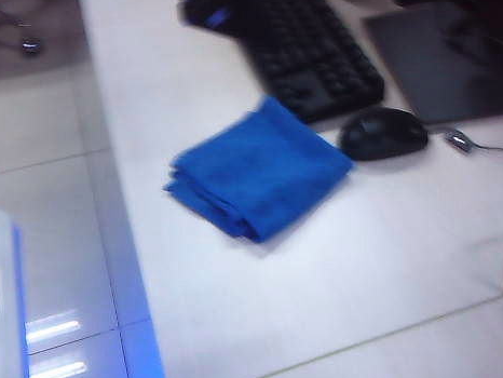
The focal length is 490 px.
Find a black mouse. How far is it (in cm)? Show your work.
Location: (379, 133)
Endpoints: (340, 139), (422, 126)
Size in the image = √((422 − 340)² + (139 − 126)²) = 83 px
Actual size ≈ 10.3 cm
Depth = focal length × actual size ÷ size in the image = 490 × 10.3 ÷ 83 = 60.8 cm
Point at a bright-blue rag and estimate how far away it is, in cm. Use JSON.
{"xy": [256, 176], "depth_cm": 55.0}
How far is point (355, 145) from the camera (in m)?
0.565
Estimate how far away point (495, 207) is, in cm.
55.8
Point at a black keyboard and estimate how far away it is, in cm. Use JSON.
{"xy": [311, 65], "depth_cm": 62.8}
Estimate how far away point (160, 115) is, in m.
0.608
